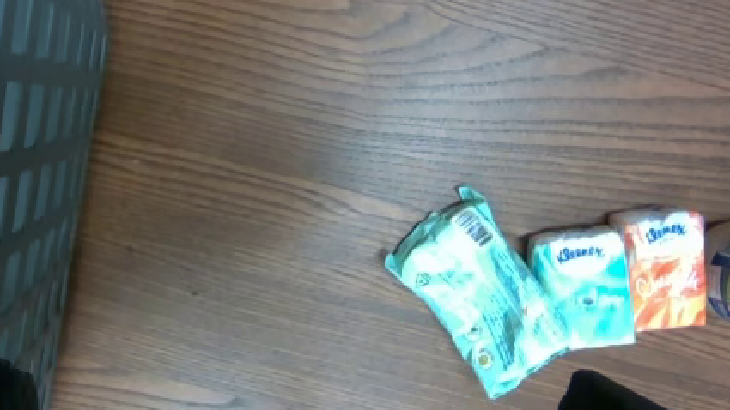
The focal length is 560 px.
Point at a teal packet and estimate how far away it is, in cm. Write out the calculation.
Position in the image: (456, 263)
Endpoints: (425, 220), (540, 366)
Apparent span = sqrt((540 - 425)**2 + (366 - 220)**2) = 186 px
Real span ~ 11.7 cm
Depth = focal length * real span / apparent span = 560 * 11.7 / 186 = 35.2 cm
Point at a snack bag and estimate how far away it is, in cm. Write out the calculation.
Position in the image: (662, 232)
Endpoints: (655, 208), (666, 326)
Apparent span = sqrt((666 - 655)**2 + (326 - 208)**2) = 119 px
Real span ~ 7.7 cm
Depth = focal length * real span / apparent span = 560 * 7.7 / 119 = 36.2 cm
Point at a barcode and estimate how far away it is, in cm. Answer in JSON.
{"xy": [468, 222], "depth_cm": 35.6}
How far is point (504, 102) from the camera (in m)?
0.366
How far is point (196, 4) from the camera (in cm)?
35.9
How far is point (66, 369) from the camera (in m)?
0.395
